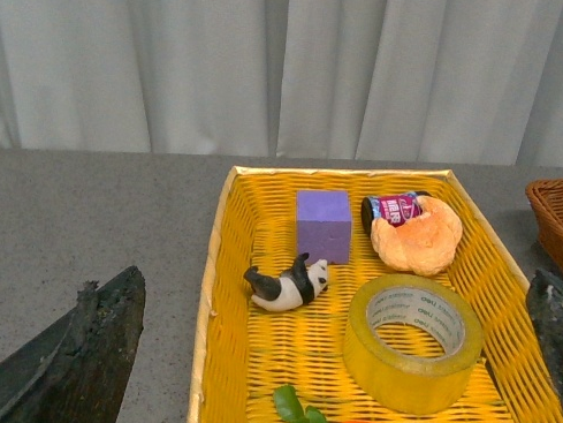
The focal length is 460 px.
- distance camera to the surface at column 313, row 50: 0.606 meters
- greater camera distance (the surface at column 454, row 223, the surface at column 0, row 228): The surface at column 0, row 228
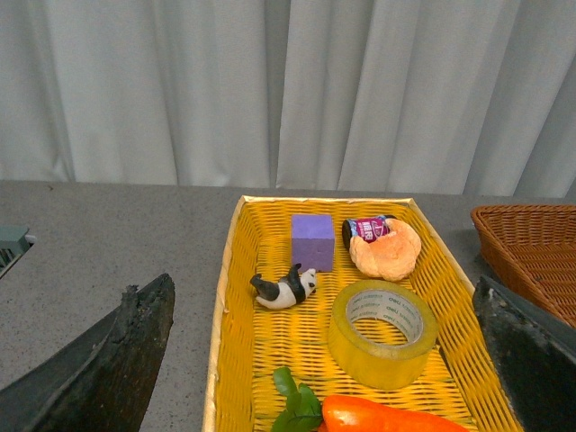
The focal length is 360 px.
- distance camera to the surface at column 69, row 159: 0.694 meters
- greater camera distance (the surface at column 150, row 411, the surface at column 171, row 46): The surface at column 171, row 46
